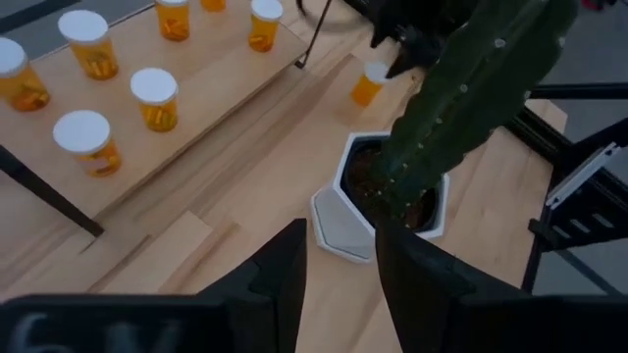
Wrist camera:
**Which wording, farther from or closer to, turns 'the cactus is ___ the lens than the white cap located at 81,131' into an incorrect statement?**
farther from

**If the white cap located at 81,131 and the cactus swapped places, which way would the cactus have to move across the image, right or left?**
left

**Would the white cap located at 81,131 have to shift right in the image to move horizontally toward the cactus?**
yes

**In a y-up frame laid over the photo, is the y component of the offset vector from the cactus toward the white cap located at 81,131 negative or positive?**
negative

